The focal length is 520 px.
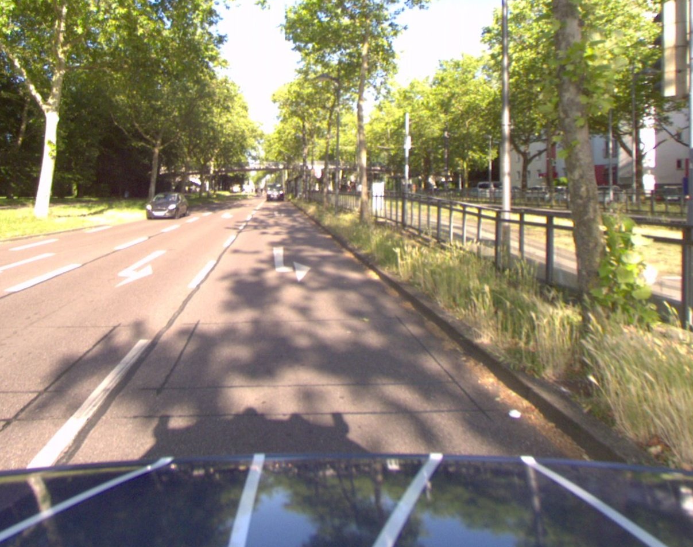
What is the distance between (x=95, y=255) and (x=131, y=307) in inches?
267

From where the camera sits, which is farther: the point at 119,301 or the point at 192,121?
the point at 192,121

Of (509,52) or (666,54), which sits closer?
(666,54)

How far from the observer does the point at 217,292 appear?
27.6 feet

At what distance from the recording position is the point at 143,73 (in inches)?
910

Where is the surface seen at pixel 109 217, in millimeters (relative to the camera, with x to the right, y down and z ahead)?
(-12848, -2871, 26189)

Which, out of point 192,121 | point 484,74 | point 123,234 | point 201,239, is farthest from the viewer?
point 484,74

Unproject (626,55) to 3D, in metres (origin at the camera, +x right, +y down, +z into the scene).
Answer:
(2.17, -1.76, 4.40)

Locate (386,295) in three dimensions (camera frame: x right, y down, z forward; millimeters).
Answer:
(477, 296, 8152)

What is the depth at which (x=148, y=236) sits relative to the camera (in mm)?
17921

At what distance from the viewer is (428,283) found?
7.36 m

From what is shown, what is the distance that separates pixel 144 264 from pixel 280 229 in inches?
354

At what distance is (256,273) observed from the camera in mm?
10312

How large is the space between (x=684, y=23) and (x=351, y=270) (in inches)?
249

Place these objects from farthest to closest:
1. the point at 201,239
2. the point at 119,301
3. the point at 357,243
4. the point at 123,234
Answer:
the point at 123,234, the point at 201,239, the point at 357,243, the point at 119,301

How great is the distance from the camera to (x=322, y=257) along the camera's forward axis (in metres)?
12.5

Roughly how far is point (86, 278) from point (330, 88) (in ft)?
62.2

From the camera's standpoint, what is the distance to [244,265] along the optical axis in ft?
37.0

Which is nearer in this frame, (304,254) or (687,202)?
(687,202)

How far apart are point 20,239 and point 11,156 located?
23158 mm

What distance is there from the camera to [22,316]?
269 inches

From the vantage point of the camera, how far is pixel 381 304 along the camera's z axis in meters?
7.57

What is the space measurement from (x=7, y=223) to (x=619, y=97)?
798 inches
